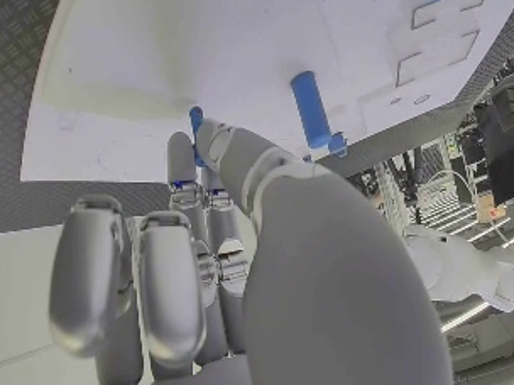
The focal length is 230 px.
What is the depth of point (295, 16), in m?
0.095
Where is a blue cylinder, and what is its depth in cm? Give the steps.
Location: (308, 98)
Edges: (301, 72), (321, 146)
Apparent span = sqrt((321 - 301)^2 + (146 - 72)^2) = 77 px
Actual span ≈ 4.4 cm
Depth = focal length * actual span / apparent span = 230 * 4.4 / 77 = 13.1 cm
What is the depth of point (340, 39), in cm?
11.8
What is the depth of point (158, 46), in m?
0.087
